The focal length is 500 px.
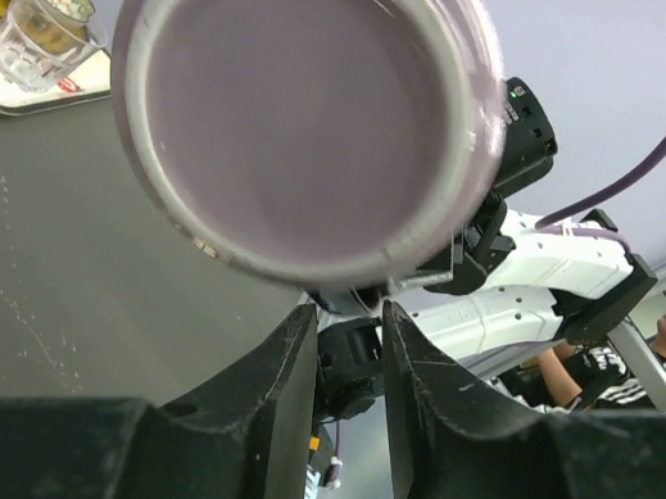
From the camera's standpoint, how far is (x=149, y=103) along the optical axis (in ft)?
0.33

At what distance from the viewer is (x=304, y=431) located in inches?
4.04

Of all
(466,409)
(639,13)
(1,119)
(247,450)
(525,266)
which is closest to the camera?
(247,450)

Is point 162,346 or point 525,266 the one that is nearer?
point 525,266

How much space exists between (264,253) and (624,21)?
744 millimetres

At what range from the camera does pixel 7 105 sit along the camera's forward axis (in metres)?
0.48

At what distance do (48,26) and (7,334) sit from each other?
33.4 cm

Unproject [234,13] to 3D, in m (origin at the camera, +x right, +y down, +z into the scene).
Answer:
(-0.019, -0.045, 0.096)

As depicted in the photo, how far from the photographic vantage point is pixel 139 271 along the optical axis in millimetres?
521

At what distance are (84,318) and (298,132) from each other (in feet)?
1.30

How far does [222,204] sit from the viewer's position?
4.37 inches

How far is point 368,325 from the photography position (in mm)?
527

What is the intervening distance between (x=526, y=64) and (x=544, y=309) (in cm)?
37.4

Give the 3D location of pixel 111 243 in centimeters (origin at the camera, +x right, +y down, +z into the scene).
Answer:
(-22.4, -0.6, 51.0)

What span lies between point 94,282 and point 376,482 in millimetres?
448

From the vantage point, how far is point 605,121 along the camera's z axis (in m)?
0.71

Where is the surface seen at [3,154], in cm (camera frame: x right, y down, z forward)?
(-29.9, -8.6, 45.7)

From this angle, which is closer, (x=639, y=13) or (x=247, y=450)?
(x=247, y=450)

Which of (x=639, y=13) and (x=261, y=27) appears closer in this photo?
(x=261, y=27)

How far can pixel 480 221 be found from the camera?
363mm

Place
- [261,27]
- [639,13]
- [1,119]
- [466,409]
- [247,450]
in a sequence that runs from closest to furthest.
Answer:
[247,450]
[466,409]
[261,27]
[1,119]
[639,13]

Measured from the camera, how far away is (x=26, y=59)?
1.640ft

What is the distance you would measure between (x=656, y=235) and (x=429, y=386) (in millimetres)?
851
